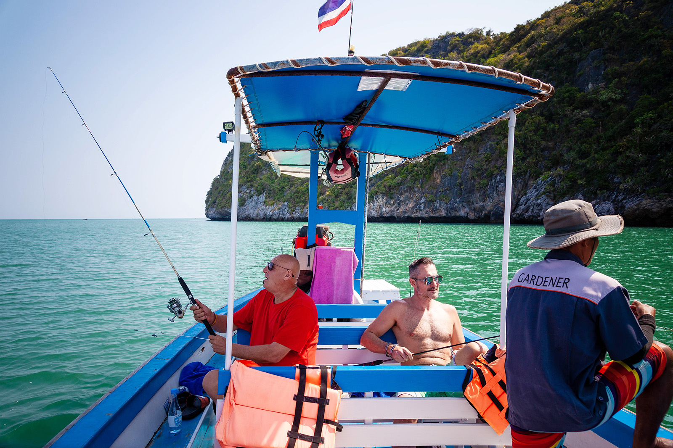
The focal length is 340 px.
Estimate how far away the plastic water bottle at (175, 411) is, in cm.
280.7
